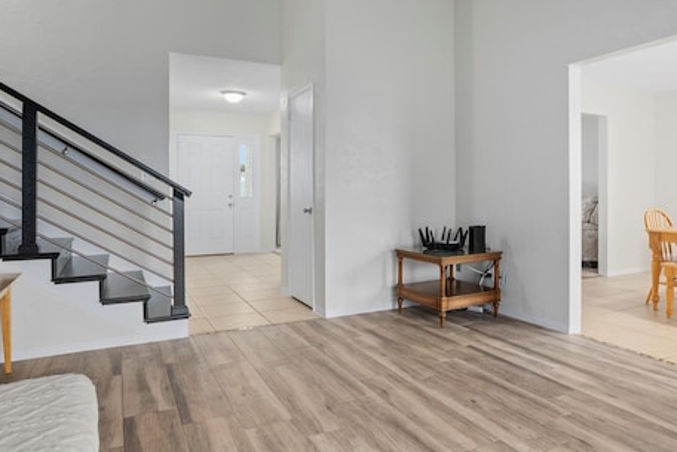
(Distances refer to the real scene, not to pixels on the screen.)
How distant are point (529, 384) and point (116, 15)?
167 inches

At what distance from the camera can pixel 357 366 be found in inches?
120

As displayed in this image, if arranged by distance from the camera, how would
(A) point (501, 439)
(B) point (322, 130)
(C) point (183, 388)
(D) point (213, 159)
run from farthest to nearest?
(D) point (213, 159) → (B) point (322, 130) → (C) point (183, 388) → (A) point (501, 439)

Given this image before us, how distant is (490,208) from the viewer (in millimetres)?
4275

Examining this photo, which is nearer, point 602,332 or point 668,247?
point 602,332

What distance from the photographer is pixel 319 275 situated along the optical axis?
4.30 meters

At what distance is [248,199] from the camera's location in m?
8.62

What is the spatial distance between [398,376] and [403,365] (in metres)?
0.19

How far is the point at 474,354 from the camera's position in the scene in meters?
3.19

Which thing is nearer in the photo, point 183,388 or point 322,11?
point 183,388

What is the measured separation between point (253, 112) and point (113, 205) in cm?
452

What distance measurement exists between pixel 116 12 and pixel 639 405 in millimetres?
4686

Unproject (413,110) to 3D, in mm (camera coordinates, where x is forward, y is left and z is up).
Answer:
(4455, -717, 1094)

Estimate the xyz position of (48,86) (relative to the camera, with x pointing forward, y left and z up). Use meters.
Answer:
(3.98, 2.32, 1.12)

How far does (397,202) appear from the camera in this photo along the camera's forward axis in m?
4.43

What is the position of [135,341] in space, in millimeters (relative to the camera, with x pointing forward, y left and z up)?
(3658, 1459, -826)

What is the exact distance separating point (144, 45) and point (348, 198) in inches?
87.2

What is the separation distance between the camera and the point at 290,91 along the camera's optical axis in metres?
4.81

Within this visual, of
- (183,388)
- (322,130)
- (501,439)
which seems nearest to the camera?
(501,439)

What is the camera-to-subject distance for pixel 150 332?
3.69m

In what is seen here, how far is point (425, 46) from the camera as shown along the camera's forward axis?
4.48 meters

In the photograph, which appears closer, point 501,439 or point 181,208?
point 501,439

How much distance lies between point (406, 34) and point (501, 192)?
5.62 feet
